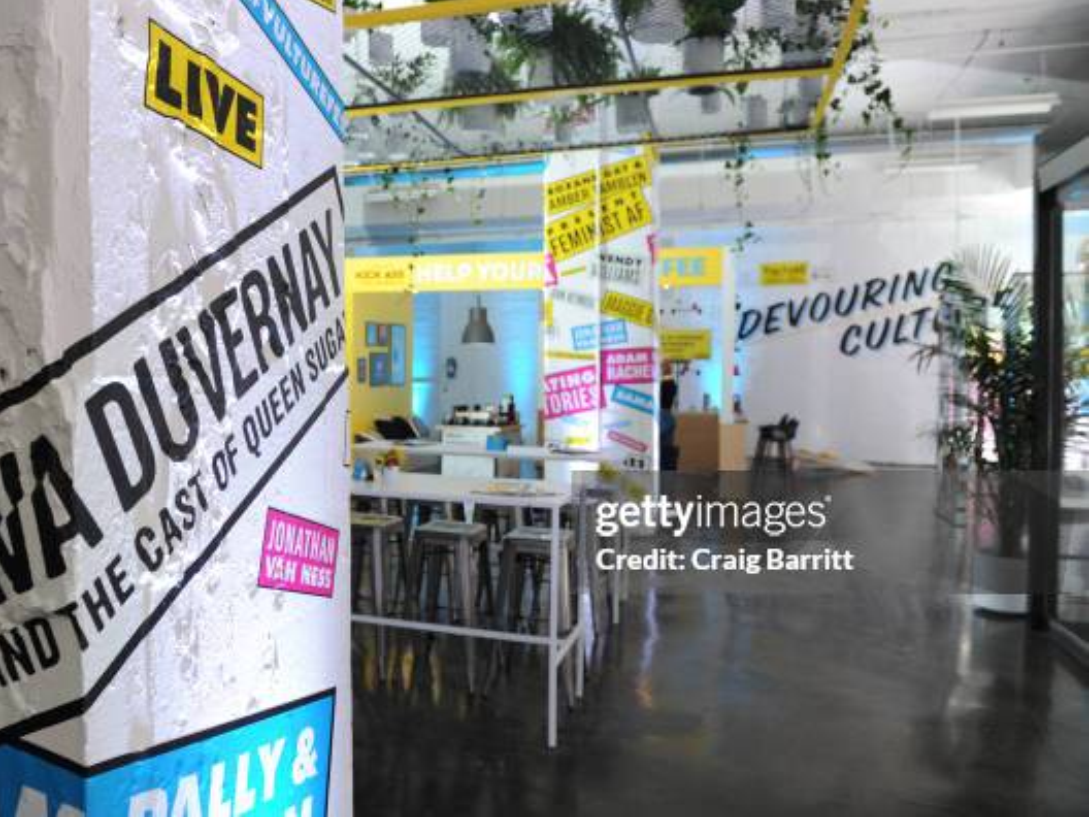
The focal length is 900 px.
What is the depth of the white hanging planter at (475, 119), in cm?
507.4
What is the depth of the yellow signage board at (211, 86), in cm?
107.5
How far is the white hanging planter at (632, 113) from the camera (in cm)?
498.8
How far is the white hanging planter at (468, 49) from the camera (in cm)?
394.2
